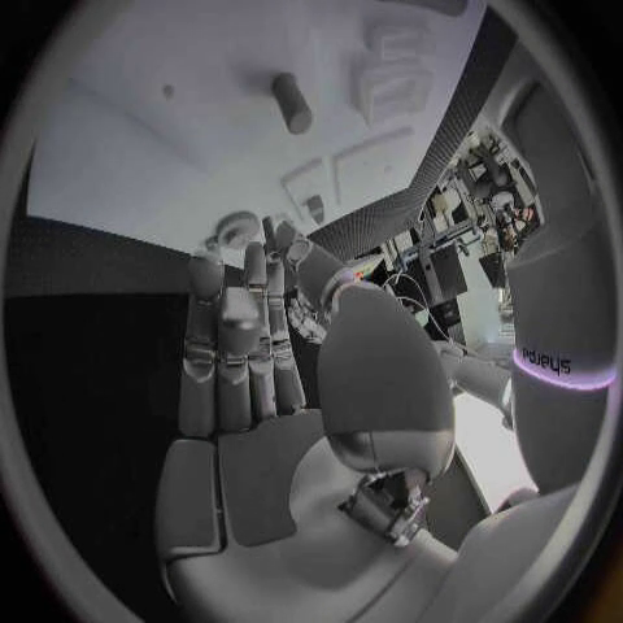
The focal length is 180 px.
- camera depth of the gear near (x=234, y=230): 21cm
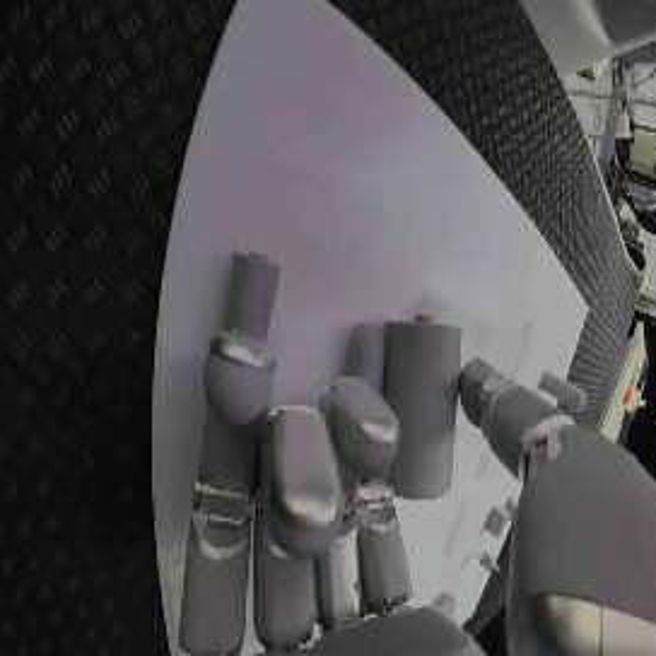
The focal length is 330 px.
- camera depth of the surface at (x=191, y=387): 10cm
